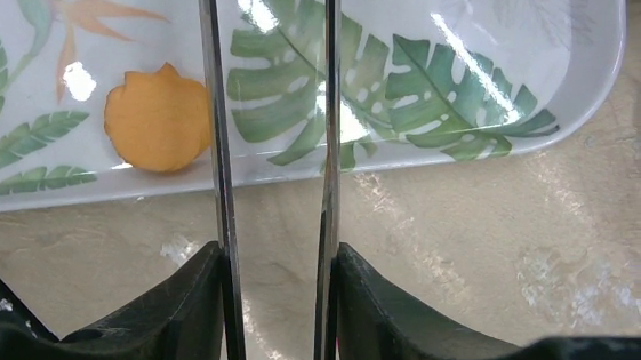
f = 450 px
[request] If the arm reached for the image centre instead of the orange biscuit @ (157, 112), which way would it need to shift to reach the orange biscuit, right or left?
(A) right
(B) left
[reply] B
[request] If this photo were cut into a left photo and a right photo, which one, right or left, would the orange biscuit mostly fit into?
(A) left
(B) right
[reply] A
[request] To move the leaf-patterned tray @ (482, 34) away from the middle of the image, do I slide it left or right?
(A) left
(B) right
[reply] B
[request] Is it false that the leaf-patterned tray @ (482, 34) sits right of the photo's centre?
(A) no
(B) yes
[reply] A
